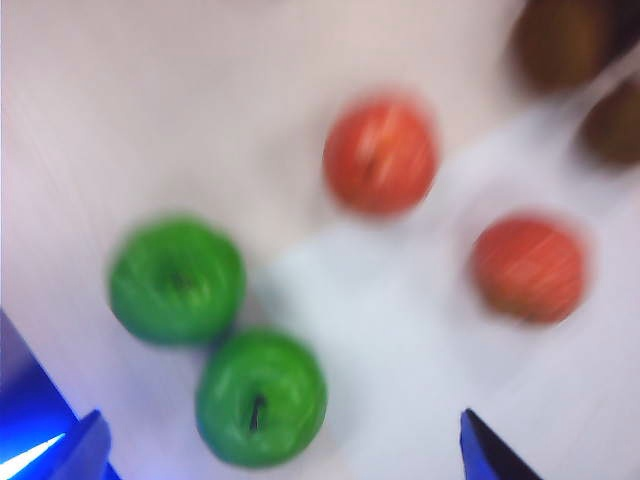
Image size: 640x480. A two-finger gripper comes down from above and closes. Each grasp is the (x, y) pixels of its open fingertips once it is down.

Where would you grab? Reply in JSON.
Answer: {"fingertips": [[176, 213], [192, 353]]}

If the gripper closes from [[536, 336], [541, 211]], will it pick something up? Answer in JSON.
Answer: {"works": true}

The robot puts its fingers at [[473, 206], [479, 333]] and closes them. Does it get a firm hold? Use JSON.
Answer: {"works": false, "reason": "slips"}

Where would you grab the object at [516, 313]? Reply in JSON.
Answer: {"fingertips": [[522, 205], [527, 337]]}

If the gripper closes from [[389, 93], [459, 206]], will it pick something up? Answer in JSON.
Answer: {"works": false, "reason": "slips"}

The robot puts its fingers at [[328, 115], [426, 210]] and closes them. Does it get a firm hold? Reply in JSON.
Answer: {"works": true}

